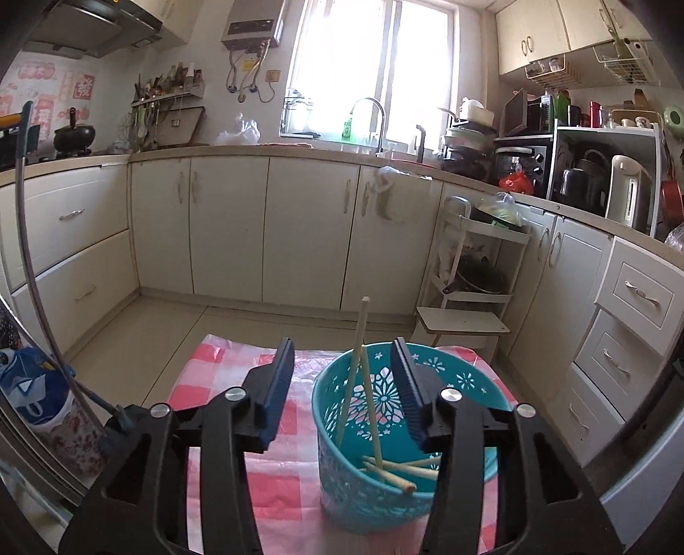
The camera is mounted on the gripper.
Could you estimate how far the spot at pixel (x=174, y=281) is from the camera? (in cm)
115.8
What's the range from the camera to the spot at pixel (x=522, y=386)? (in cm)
85.6
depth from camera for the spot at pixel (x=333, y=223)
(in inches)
43.0
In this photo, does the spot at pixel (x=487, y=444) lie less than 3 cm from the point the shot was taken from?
No
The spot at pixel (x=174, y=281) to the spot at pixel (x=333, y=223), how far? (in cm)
85.7
